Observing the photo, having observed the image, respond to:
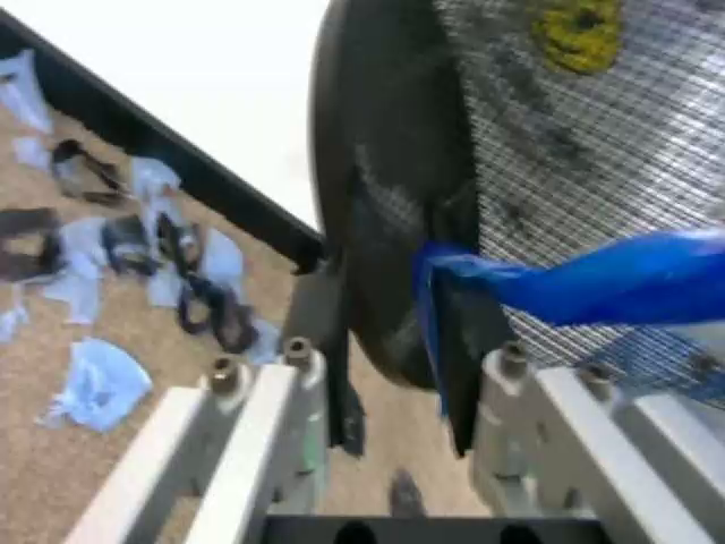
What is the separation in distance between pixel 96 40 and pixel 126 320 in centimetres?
20.1

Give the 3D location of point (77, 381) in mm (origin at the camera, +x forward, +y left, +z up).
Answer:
(285, 223, -62)

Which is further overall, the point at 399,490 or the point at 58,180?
the point at 399,490

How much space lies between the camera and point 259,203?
452 mm

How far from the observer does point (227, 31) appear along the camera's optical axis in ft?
1.137

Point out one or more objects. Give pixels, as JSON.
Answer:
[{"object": "blue handle", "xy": [589, 279]}]

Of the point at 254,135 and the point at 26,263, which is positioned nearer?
the point at 26,263

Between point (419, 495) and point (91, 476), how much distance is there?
1.206 feet

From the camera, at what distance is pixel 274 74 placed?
372 mm

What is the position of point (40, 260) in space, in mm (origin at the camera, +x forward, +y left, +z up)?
(304, 270, 10)

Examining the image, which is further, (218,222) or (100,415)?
(218,222)

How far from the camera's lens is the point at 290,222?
47.4cm

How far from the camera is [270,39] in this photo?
0.354 metres

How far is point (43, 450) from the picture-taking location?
0.257m

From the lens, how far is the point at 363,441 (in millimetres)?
457

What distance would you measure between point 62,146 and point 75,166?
1.7 centimetres

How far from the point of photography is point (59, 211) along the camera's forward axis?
1.080ft

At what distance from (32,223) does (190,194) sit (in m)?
0.148
